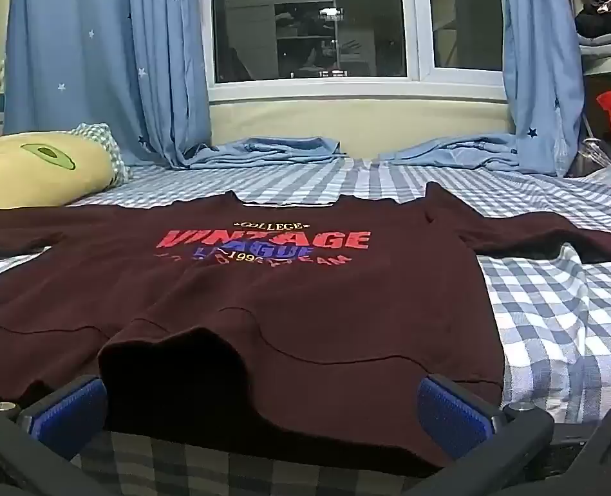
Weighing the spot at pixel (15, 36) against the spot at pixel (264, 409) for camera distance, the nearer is the spot at pixel (264, 409).
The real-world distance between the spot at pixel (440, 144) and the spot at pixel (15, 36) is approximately 1.78 meters.
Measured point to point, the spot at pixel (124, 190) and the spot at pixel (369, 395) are 1.10 meters apart.
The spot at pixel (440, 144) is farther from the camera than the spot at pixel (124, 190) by 0.39 meters.
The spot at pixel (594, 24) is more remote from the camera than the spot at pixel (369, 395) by 0.97 meters.
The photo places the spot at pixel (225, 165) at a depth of 1.61 meters.
